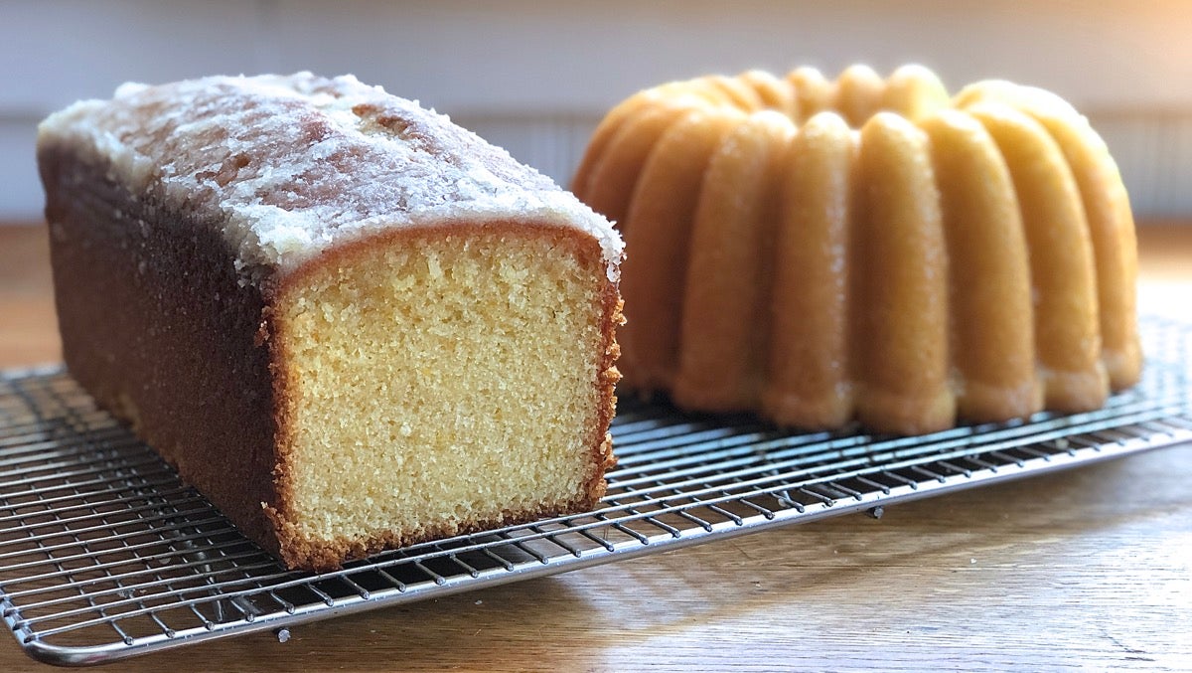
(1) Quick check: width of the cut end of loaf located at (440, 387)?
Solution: 0.099 metres
